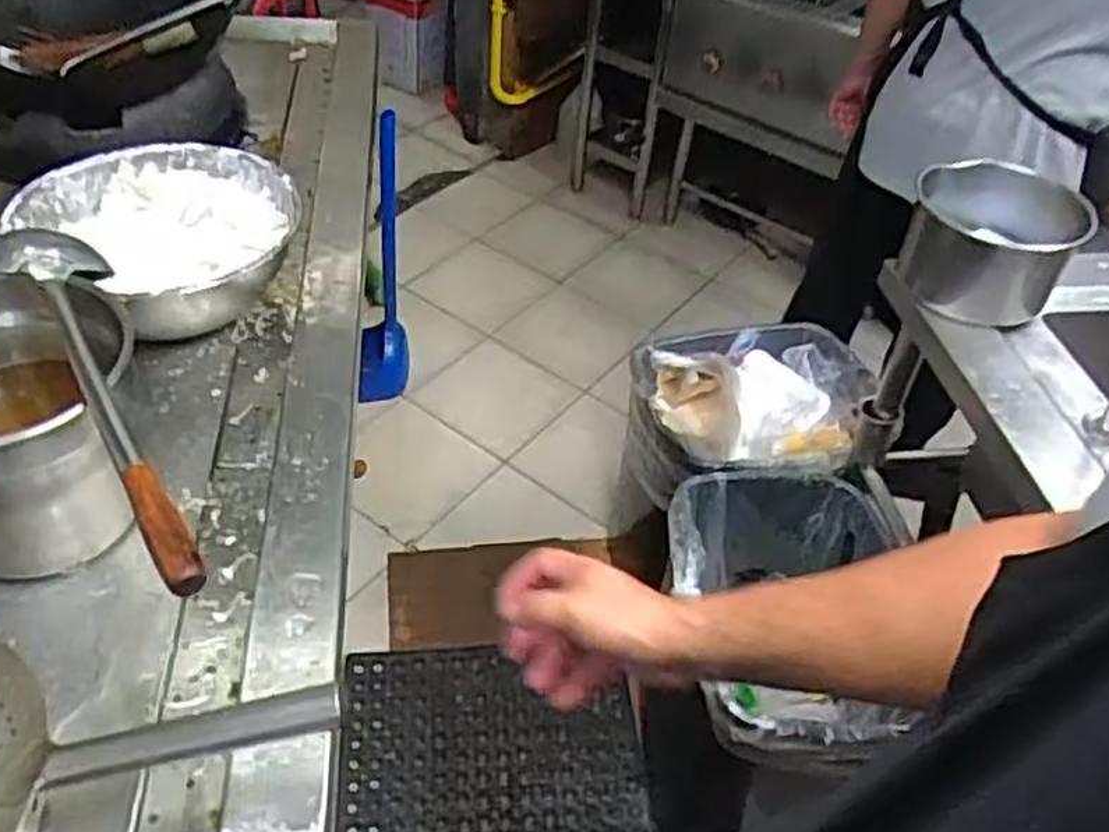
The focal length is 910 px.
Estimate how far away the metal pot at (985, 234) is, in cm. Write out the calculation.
Endpoints: (906, 234), (1095, 234)
True size ≈ 22.9 cm
Size in the image = 1095 − 906 = 189 px
Distance = focal length × true size ÷ size in the image = 910 × 22.9 ÷ 189 = 110.3 cm
